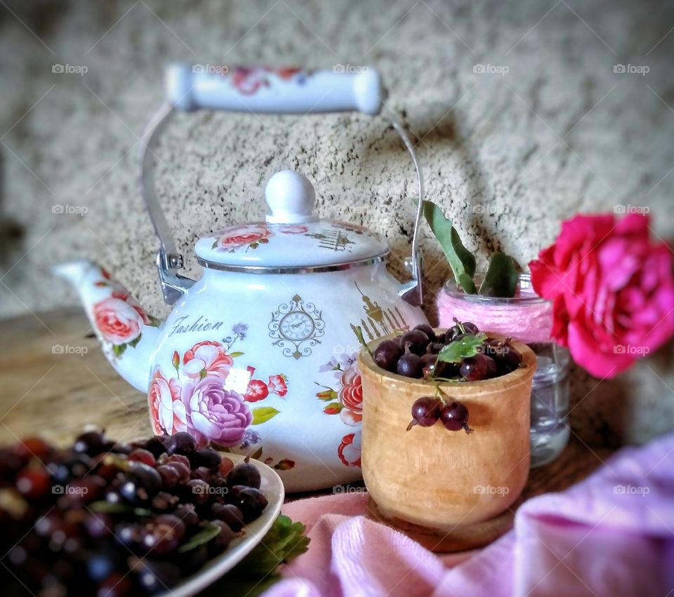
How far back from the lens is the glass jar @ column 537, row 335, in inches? 16.9 in
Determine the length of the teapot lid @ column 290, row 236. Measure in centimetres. 9.7 cm
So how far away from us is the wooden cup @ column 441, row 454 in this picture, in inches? 14.7 in
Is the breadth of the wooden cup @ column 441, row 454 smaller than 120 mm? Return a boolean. true
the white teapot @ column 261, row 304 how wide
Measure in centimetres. 20.3 cm
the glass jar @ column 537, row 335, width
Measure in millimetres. 60 mm
